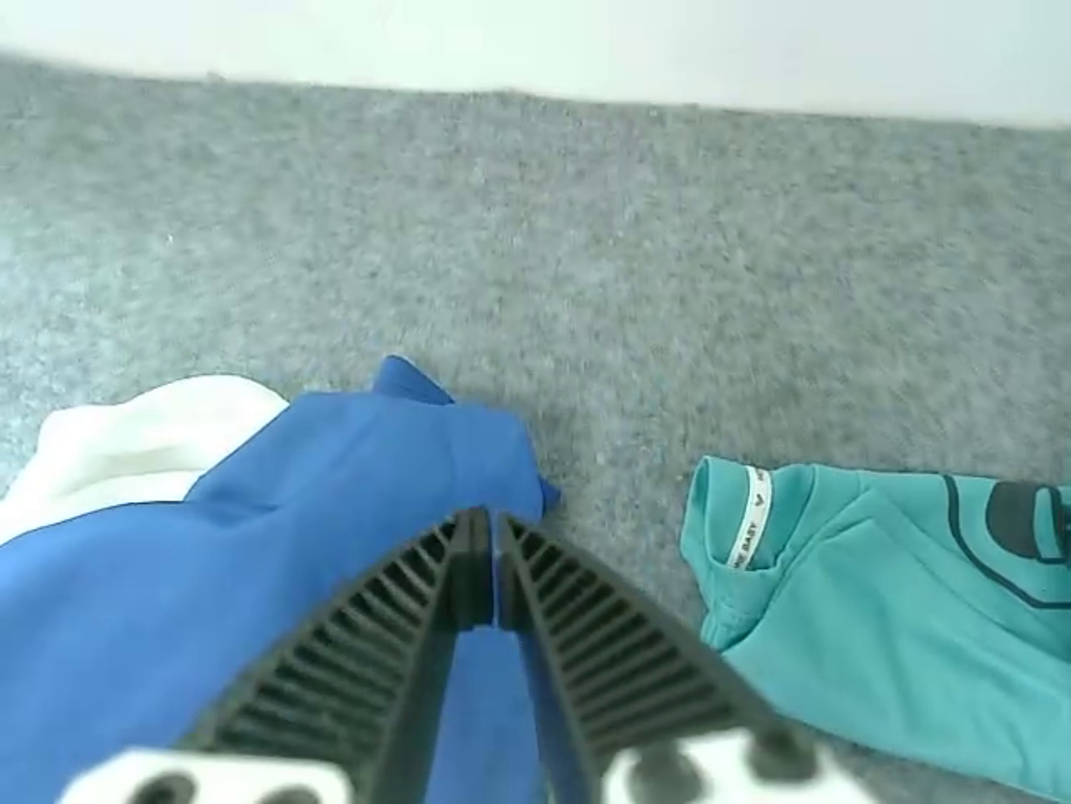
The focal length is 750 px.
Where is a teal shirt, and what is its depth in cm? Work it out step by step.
Location: (894, 607)
Edges: (870, 745), (890, 474)
Size in the image = √((890 − 870)² + (745 − 474)²) = 272 px
Physical size ≈ 11.6 cm
Distance from the camera = focal length × physical size / size in the image = 750 × 11.6 / 272 = 32.0 cm
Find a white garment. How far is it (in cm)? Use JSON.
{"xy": [139, 451], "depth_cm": 32.9}
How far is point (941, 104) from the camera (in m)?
0.425
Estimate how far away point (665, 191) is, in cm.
42.1
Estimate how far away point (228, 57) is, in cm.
44.9
